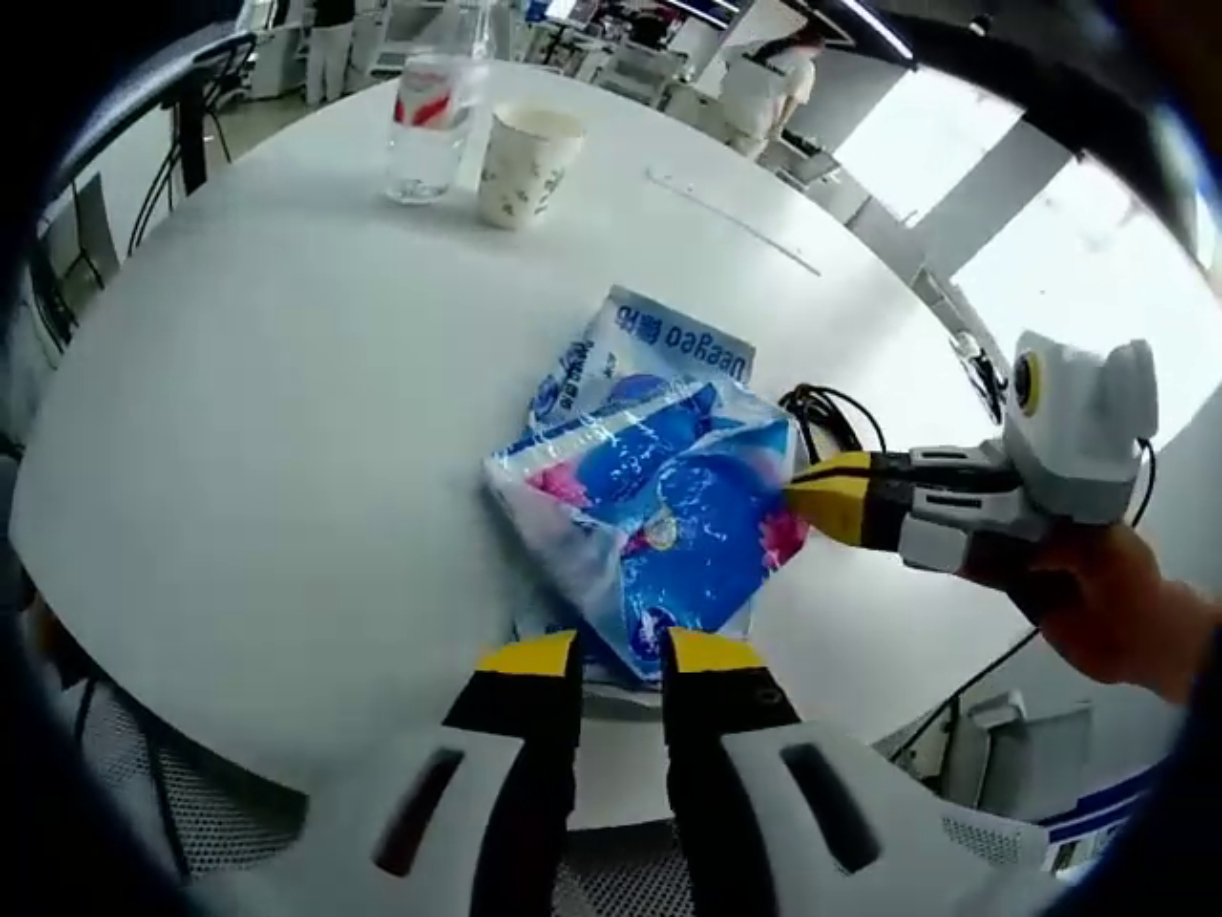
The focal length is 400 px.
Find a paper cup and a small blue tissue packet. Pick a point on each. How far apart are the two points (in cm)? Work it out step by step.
Paper cup: pixel (537, 142), depth ≈ 18.1 cm
Small blue tissue packet: pixel (642, 501), depth ≈ 16.2 cm
Offset in the image plane ≈ 21.2 cm
Depth offset = 18.1 − 16.2 = 1.9 cm
Distance = √(offset in the image plane² + depth offset²) = √(21.2² + 1.9²) = 21.3 cm
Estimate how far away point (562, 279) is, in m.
0.24
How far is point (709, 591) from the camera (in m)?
0.16
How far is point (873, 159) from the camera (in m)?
2.48
